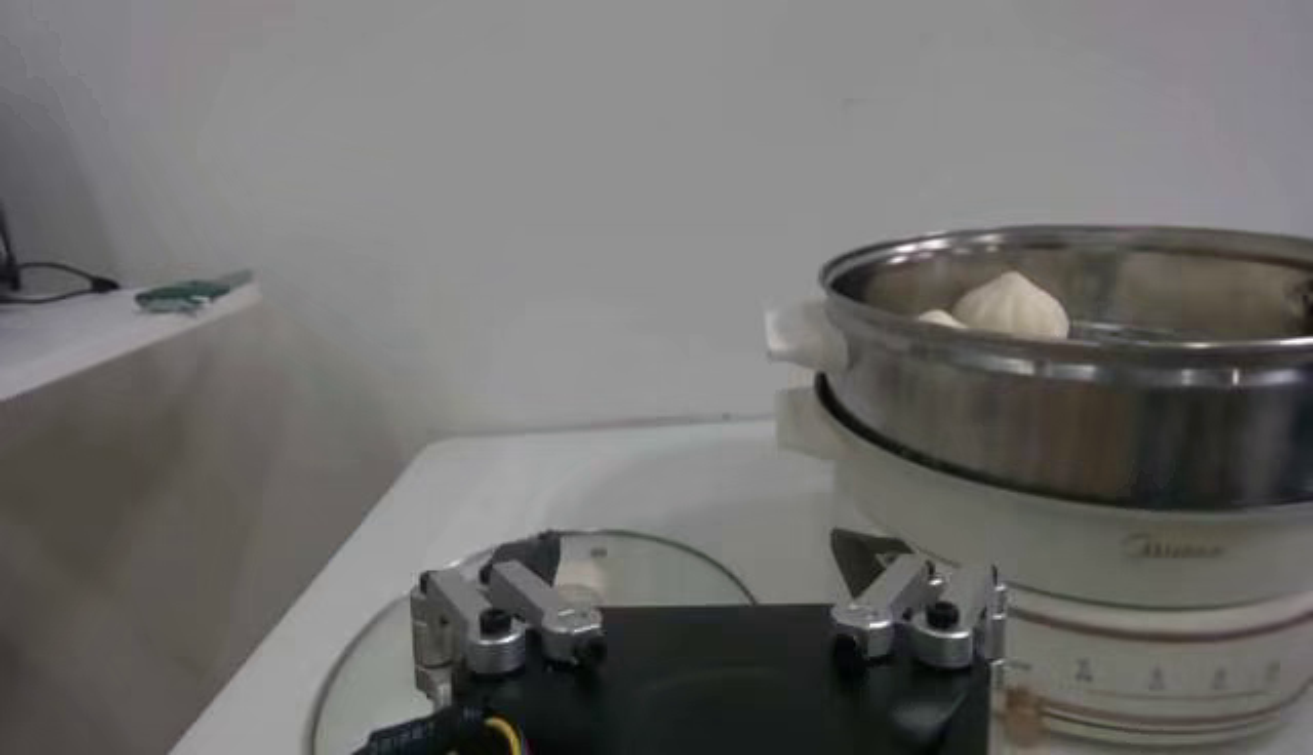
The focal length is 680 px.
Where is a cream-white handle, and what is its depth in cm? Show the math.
Location: (805, 339)
Endpoints: (766, 336), (842, 336)
Apparent span = 842 - 766 = 76 px
Physical span ≈ 4.4 cm
Distance = focal length · physical span / apparent span = 680 · 4.4 / 76 = 39.4 cm
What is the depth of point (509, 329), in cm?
75.0
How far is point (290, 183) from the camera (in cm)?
70.5
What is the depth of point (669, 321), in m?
0.736
